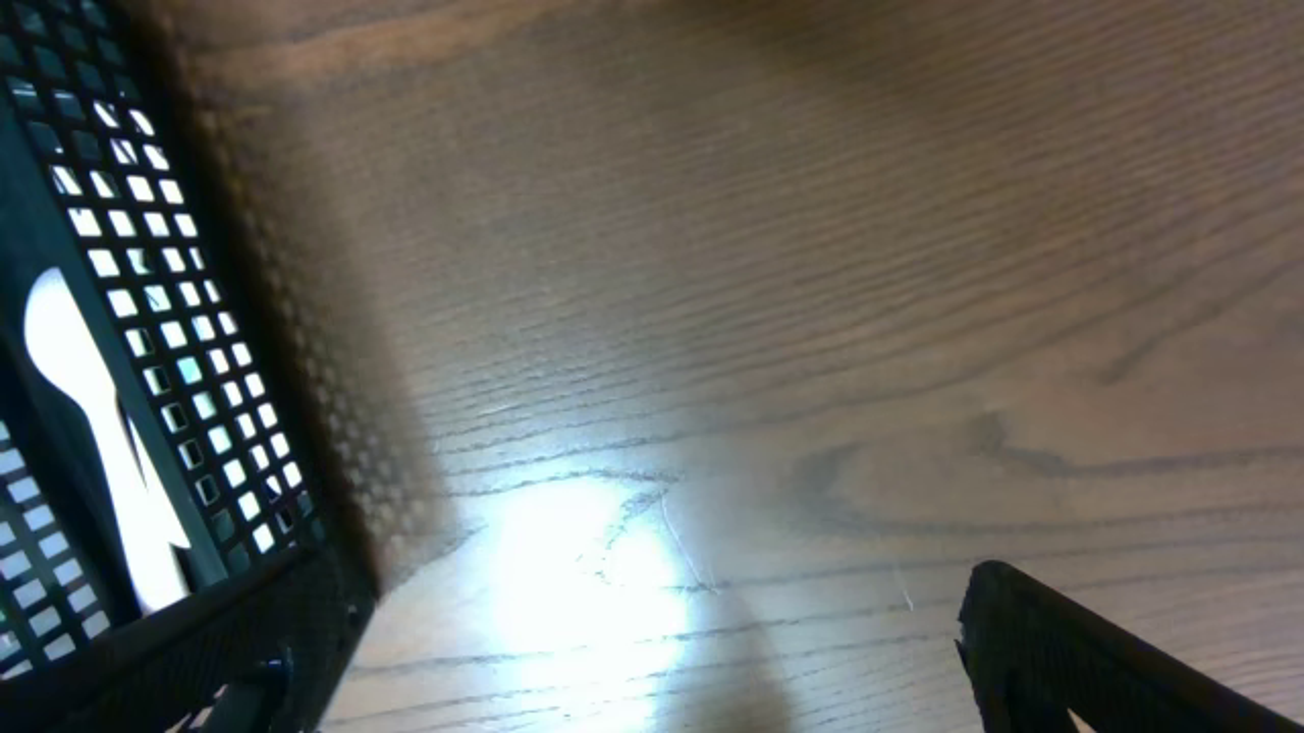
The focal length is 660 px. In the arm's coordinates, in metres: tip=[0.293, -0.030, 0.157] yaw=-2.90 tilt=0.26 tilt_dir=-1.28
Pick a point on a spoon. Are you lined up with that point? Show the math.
Spoon: pixel (62, 347)
Spot straight below the gripper: (653, 378)
Gap right in the image: about -0.233 m
Gap up in the image: about 0.012 m
Image right, in the arm's axes = (cos(yaw), sin(yaw)) = (cos(-2.90), sin(-2.90)) = (-0.971, -0.239)
Image up, in the arm's axes = (-sin(yaw), cos(yaw)) = (0.239, -0.971)
Move = gap right * image right + gap up * image up = -0.233 * (-0.971, -0.239) + 0.012 * (0.239, -0.971) = (0.229, 0.044) m
Target = tip + move = (0.293, -0.030) + (0.229, 0.044) = (0.522, 0.014) m
Length of the move = sqrt(0.229^2 + 0.044^2) = 0.233 m
Lined up (within 0.02 m)? 0.233 >= 0.02, so no
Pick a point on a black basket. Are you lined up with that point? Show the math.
Black basket: pixel (106, 216)
Spot straight below the gripper: (653, 378)
Gap right in the image: about -0.163 m
Gap up in the image: about 0.060 m
Image right, in the arm's axes = (cos(yaw), sin(yaw)) = (cos(-2.90), sin(-2.90)) = (-0.971, -0.239)
Image up, in the arm's axes = (-sin(yaw), cos(yaw)) = (0.239, -0.971)
Move = gap right * image right + gap up * image up = -0.163 * (-0.971, -0.239) + 0.060 * (0.239, -0.971) = (0.173, -0.019) m
Target = tip + move = (0.293, -0.030) + (0.173, -0.019) = (0.466, -0.049) m
Length of the move = sqrt(0.173^2 + (-0.019)^2) = 0.174 m
Lined up (within 0.02 m)? 0.174 >= 0.02, so no
